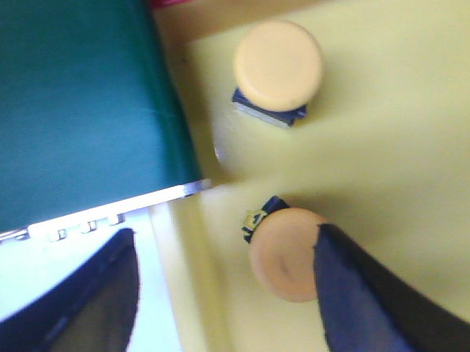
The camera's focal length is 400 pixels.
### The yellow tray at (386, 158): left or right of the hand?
right

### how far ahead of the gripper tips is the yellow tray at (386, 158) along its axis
12.7 cm

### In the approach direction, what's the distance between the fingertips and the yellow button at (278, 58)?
7.5 cm

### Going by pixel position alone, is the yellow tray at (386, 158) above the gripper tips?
yes

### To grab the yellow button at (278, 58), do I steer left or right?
right

